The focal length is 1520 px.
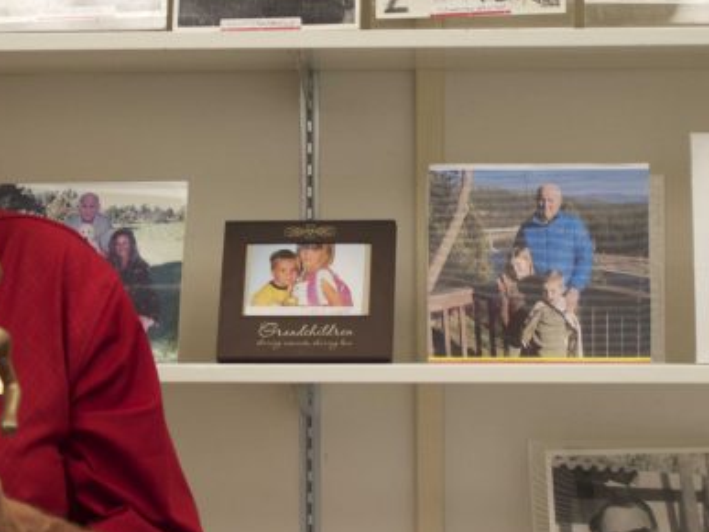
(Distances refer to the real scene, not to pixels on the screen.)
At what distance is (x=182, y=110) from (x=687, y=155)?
2.57ft

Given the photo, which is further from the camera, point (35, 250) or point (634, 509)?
point (634, 509)

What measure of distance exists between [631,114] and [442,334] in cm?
49

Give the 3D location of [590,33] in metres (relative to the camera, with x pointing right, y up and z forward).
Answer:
(0.32, 0.31, 2.07)

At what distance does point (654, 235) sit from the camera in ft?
7.18

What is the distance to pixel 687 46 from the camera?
2.11m

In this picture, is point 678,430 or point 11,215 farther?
point 678,430

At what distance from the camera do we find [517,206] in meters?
2.18

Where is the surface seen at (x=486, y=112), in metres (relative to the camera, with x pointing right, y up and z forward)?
(0.20, 0.24, 2.36)

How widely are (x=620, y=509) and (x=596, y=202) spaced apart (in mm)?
466

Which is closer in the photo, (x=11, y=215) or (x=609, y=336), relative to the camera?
(x=11, y=215)

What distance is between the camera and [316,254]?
2209mm

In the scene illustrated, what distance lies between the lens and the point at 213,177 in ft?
7.72

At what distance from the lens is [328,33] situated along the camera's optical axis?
6.86 ft

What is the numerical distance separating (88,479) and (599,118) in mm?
1233

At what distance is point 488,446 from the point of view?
92.5 inches

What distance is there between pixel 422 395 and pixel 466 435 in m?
0.09

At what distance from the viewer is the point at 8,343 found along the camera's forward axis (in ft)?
3.73

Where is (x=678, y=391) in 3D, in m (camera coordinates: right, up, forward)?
(0.49, -0.19, 2.34)

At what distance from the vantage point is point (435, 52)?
2182 millimetres

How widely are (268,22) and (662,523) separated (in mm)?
935
